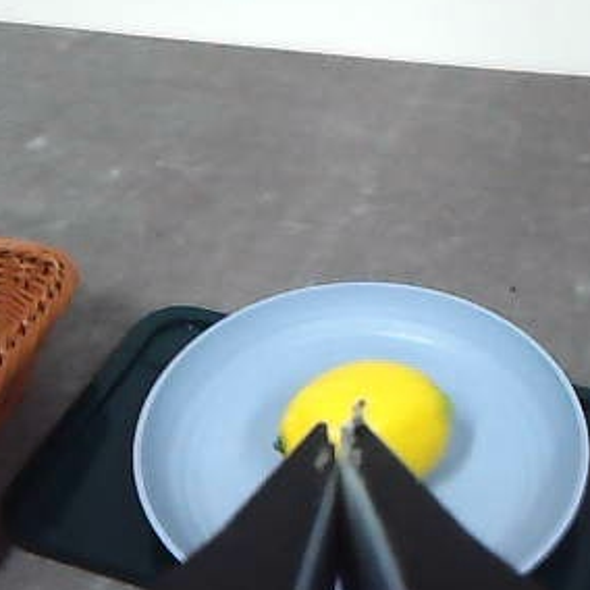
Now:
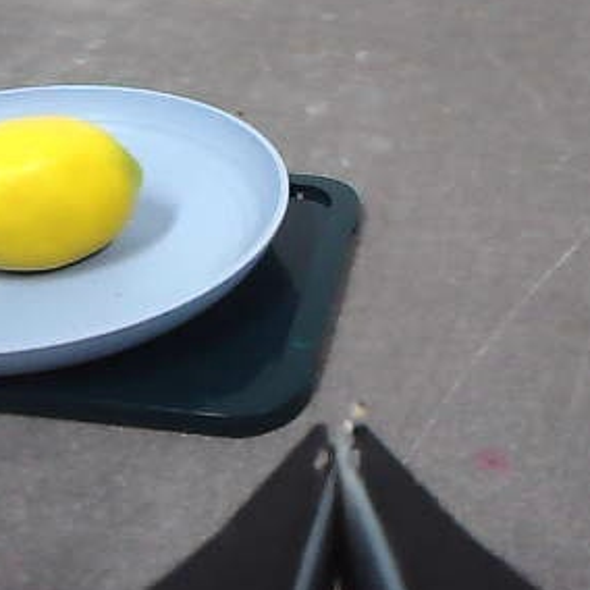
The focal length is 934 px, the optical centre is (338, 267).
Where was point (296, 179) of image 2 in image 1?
[578, 391]
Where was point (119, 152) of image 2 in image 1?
[435, 392]
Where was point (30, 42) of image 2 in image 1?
[311, 183]
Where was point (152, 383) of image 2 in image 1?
out of view
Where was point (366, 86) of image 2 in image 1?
out of view
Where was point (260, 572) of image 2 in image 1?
on the gripper
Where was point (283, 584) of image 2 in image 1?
on the gripper
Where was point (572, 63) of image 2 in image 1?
out of view
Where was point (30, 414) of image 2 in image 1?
out of view
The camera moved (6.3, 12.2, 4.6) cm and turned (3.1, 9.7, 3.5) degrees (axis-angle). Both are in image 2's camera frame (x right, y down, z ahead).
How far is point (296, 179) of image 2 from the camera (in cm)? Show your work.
Same point in image 1: (578, 391)
Lens distortion: small
Corrected for the turn = (578, 391) rotated by (-3.1, -9.7, -3.5) degrees = (425, 429)
Disparity in y = 429 - 179 = 250 px
Pixels from centre = 429 - 267 = 162 px
Depth = (focal length · move down - pixels from centre · move ahead) / disparity = (934 · 12.2 - 162 · 4.6) / 250 = (11394.8 - 745.2) / 250 = 10649.6 / 250 = 42.6 cm
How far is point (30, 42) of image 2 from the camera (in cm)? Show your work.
Same point in image 1: (311, 183)
Lens distortion: small
Corrected for the turn = (311, 183) rotated by (-3.1, -9.7, -3.5) degrees = (147, 239)
Disparity in y = 239 - 42 = 197 px
Pixels from centre = 239 - 267 = -28 px
Depth = (focal length · move down - pixels from centre · move ahead) / disparity = (934 · 12.2 - (-28) · 4.6) / 197 = (11394.8 - (-128.8)) / 197 = 11523.6 / 197 = 58.5 cm
